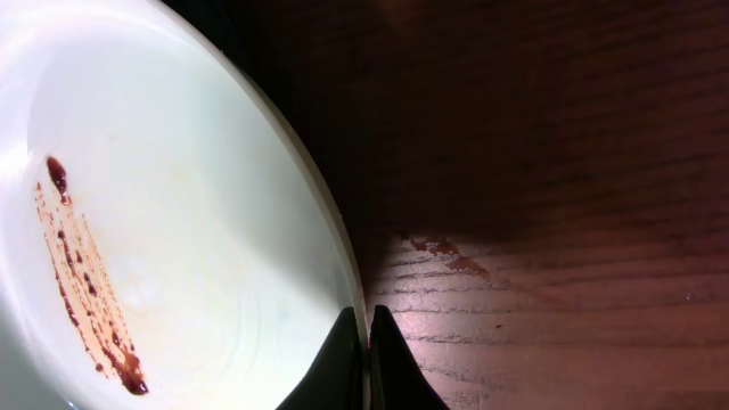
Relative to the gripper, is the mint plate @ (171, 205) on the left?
Yes.
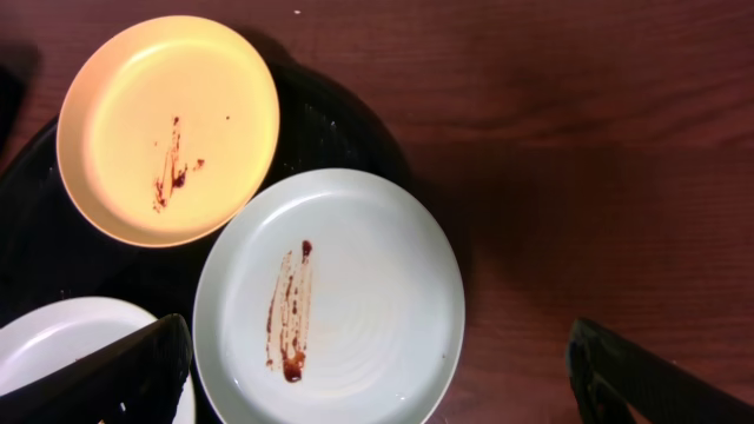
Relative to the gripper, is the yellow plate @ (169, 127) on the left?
Yes.
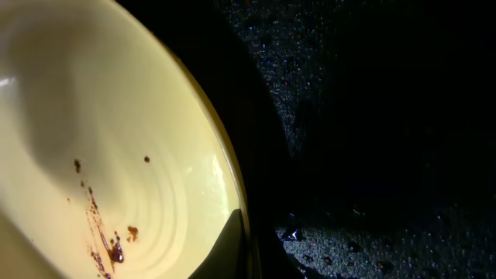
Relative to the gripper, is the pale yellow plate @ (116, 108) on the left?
Yes.
